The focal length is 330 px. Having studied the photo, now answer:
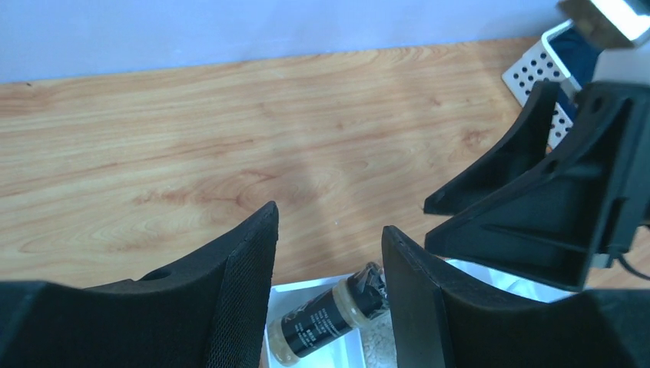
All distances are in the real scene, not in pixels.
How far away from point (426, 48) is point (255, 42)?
0.251 meters

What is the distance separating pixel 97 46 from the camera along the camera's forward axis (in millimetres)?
287

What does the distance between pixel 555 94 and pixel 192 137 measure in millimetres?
302

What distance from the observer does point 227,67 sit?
361 millimetres

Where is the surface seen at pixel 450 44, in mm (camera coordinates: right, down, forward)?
(186, -207, 488)

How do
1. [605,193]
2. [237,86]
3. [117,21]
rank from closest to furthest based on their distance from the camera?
[605,193] < [117,21] < [237,86]

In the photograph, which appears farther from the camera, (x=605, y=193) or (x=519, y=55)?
(x=519, y=55)

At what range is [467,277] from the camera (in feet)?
0.286

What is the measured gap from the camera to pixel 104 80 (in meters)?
0.317

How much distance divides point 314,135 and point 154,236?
18.7 cm

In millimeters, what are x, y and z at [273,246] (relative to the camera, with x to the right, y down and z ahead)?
(-22, 26, 141)

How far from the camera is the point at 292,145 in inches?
14.06

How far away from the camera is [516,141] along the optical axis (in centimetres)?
22.1

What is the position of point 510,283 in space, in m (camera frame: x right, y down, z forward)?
(0.216, 0.115, 0.378)

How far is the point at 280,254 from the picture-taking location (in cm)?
31.8

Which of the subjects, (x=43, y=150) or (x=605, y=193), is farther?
(x=43, y=150)

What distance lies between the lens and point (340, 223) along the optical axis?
0.347 m

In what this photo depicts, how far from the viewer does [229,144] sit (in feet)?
1.103

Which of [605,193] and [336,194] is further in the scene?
[336,194]

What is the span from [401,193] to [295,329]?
195 mm

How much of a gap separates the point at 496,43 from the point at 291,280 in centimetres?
48.8

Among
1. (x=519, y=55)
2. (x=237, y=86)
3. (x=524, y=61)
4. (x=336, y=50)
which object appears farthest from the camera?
(x=519, y=55)

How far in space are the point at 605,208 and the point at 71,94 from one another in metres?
0.405
